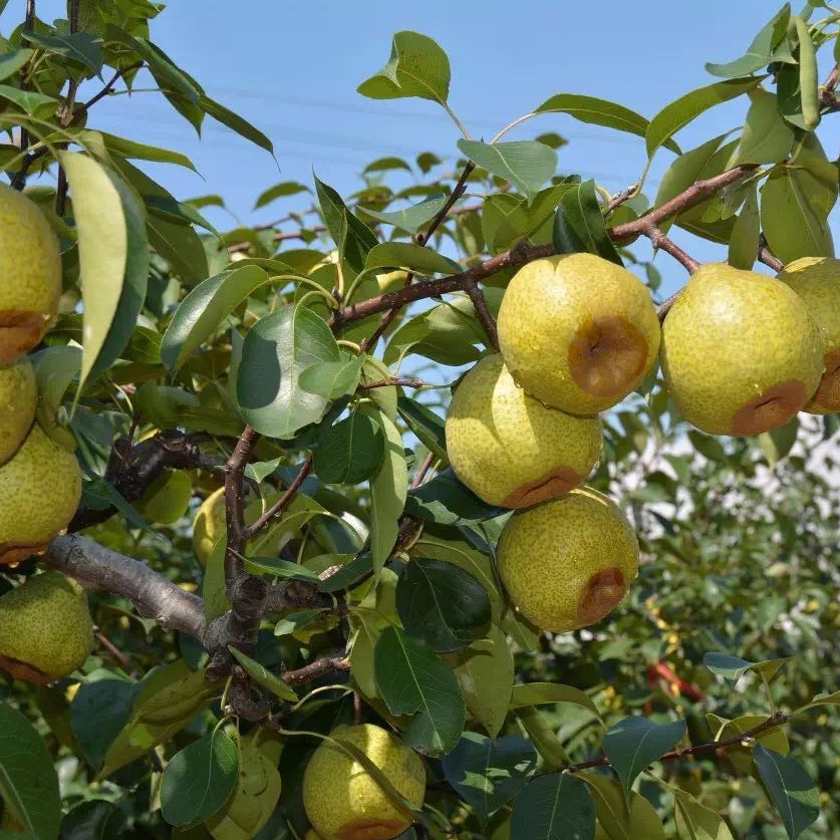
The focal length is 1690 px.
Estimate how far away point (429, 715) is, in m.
0.85
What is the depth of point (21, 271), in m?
0.68
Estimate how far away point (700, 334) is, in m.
0.74
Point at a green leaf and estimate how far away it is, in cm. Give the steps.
Position in the image: (96, 248)
Edge pixels: (81, 386), (91, 159)
Apparent size = sqrt((91 - 81)**2 + (386 - 159)**2) = 227 px
Physical size ~ 9.1 cm
Distance from the camera = focal length * physical size / apparent size = 1690 * 9.1 / 227 = 67.7 cm
